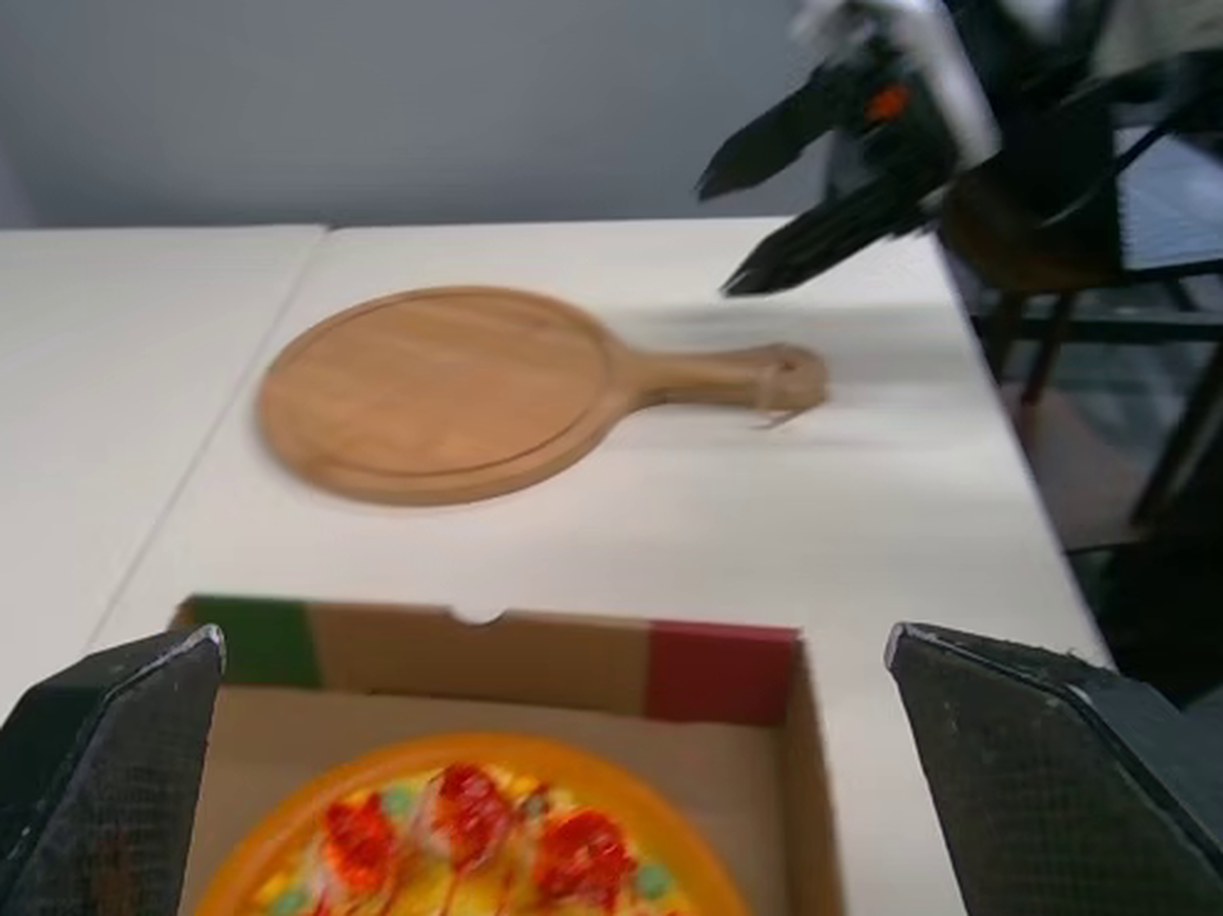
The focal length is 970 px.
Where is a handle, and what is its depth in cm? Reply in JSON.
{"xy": [778, 377], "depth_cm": 47.7}
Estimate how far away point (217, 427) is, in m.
0.510
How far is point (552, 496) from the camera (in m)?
0.444
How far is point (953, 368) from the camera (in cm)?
48.8
